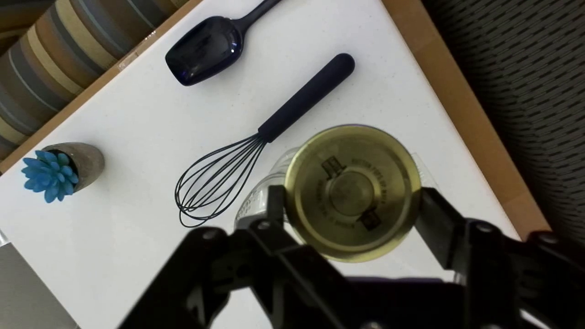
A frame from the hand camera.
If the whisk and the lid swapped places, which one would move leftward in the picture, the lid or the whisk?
the lid

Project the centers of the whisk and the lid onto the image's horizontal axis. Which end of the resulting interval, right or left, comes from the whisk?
left

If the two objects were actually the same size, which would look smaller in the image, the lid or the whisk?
the whisk

